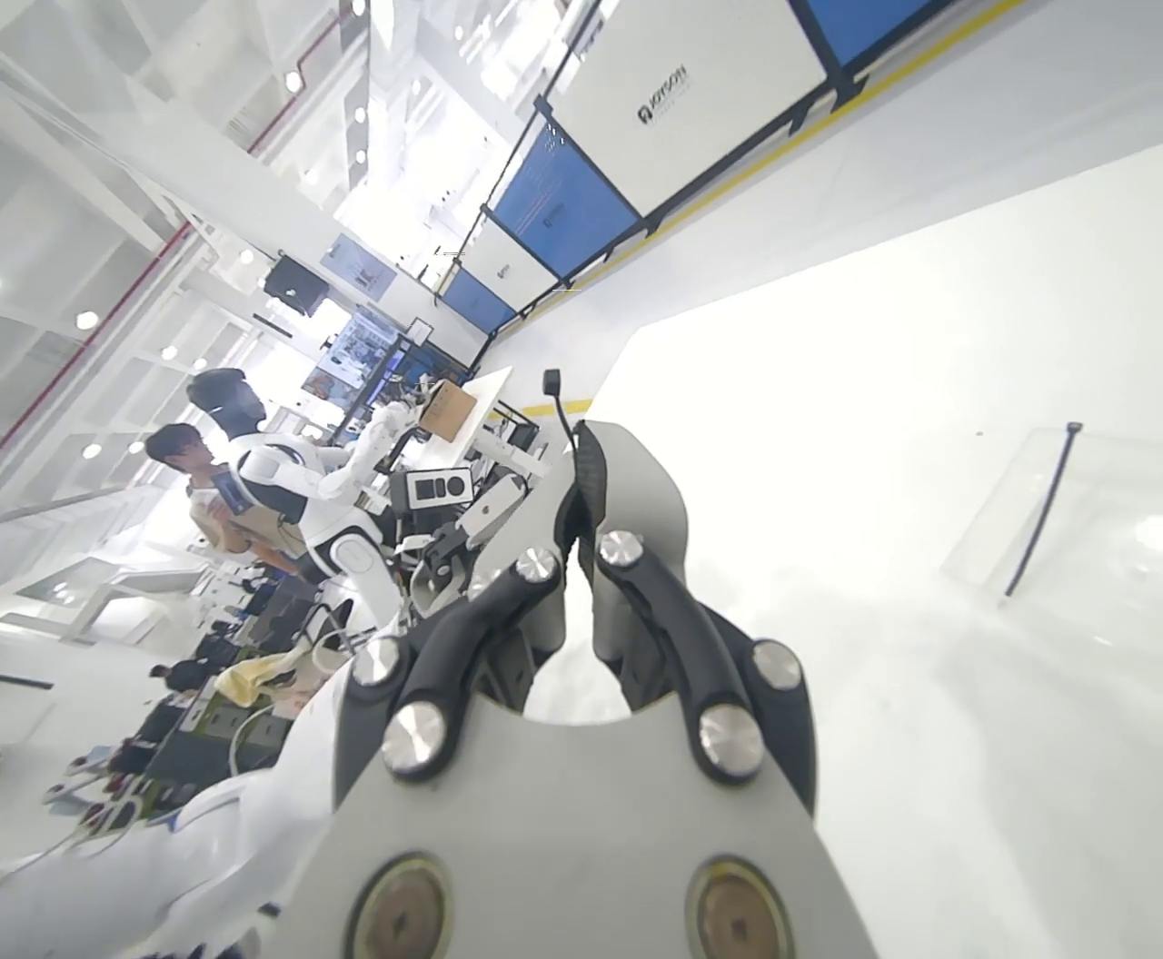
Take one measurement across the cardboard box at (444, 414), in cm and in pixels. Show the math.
True size: about 22.1 cm
Edges: (432, 433), (460, 390)
Apparent size = sqrt((460 - 432)^2 + (433 - 390)^2) = 51 px
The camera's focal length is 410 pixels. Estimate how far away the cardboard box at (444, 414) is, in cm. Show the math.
Depth = focal length * true size / apparent size = 410 * 22.1 / 51 = 177.7 cm
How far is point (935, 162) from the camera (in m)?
1.27
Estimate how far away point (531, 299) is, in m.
4.49
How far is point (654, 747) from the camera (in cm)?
5.9
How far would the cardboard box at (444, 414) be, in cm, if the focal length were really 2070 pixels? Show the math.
Depth = focal length * true size / apparent size = 2070 * 22.1 / 51 = 897.0 cm
